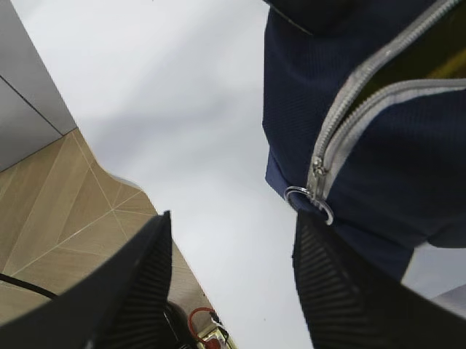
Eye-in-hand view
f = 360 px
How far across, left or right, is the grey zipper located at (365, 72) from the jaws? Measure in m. Close to 0.049 m to the right.
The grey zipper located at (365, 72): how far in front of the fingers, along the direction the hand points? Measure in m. Something like 0.029 m.
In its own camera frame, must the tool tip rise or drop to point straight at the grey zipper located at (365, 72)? Up, in the image.
